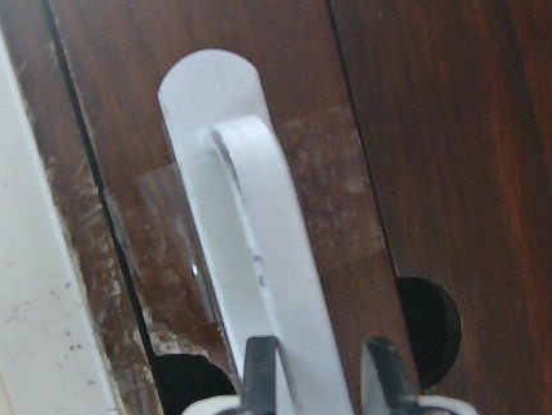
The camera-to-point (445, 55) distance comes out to 20 centimetres.
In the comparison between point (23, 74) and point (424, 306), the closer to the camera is point (23, 74).
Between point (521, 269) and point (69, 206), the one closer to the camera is point (69, 206).
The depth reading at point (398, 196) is 19 centimetres.
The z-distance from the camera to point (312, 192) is 19 centimetres.
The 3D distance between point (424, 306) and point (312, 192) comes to 5 centimetres.
